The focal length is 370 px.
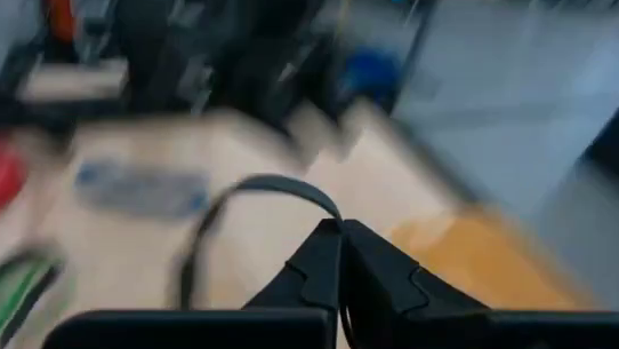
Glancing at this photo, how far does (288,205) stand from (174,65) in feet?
0.867

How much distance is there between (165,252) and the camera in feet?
1.229

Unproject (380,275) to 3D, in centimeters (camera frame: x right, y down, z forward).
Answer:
(1.4, 1.9, 7.1)

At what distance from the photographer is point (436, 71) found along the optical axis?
10.766 ft

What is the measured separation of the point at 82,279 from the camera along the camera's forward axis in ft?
1.104

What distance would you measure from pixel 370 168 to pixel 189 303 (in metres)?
0.314

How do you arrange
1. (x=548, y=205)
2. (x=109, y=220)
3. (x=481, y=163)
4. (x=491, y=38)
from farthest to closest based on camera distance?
(x=491, y=38) → (x=481, y=163) → (x=548, y=205) → (x=109, y=220)

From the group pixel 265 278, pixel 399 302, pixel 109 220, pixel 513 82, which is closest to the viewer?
pixel 399 302

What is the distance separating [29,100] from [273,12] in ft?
1.500

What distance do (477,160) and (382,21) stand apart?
96.12 inches

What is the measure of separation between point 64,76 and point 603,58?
544.0 centimetres

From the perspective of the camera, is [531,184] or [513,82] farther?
[513,82]

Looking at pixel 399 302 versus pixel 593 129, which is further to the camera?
pixel 593 129

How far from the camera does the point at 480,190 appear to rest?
2.013 m

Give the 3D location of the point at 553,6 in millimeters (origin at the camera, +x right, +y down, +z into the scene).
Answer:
(3527, -2431, 5353)

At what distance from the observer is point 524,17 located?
17.302 feet

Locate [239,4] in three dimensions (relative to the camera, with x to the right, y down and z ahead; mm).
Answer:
(-51, -124, 267)

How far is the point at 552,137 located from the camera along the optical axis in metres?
2.615

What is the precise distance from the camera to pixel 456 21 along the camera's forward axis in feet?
15.533

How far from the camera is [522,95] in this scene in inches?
123.00

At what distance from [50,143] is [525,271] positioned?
0.568m

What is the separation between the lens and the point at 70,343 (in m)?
0.036

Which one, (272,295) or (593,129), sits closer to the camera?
(272,295)
